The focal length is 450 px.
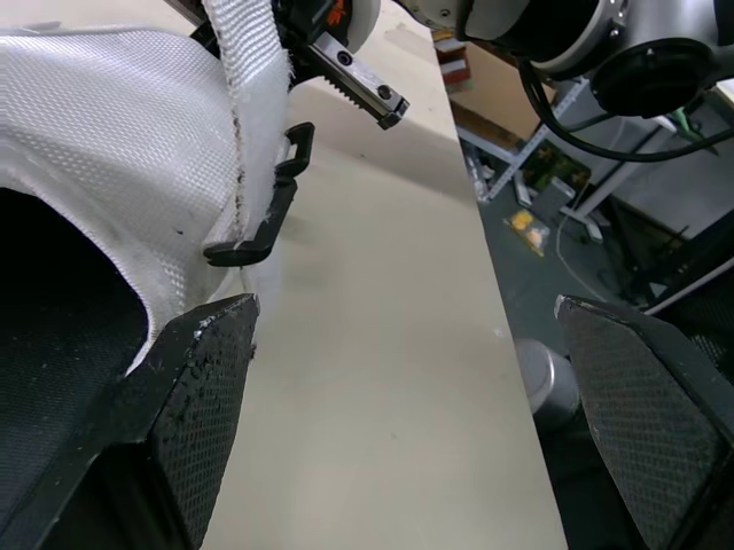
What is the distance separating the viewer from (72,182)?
0.280 feet

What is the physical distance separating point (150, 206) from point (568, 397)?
1.165 ft

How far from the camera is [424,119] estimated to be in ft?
1.131

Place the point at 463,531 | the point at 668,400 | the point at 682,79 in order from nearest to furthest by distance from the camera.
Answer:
the point at 668,400 < the point at 463,531 < the point at 682,79

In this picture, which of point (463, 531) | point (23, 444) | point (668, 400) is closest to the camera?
point (668, 400)

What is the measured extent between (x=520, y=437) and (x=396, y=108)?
146 millimetres

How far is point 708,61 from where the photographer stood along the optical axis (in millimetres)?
232

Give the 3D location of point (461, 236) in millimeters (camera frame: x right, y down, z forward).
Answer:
(55, -23, 266)

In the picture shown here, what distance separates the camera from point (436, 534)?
154 mm

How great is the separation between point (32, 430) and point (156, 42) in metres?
0.110

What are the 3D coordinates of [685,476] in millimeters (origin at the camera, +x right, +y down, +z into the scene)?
(44, 28, 62)

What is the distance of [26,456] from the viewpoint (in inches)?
3.97

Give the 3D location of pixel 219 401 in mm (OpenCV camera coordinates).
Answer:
(-25, 22, 78)

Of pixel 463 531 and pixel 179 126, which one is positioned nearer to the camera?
pixel 179 126

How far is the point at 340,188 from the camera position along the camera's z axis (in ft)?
0.822

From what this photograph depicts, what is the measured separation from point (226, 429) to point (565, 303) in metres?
0.076

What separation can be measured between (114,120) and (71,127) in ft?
0.033

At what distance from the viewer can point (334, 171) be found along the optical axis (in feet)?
0.847

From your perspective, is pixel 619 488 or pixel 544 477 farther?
pixel 544 477

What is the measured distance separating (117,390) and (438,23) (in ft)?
0.809

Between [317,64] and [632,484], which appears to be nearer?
[632,484]

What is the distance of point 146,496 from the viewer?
0.057 m

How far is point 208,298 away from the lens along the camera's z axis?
4.40 inches
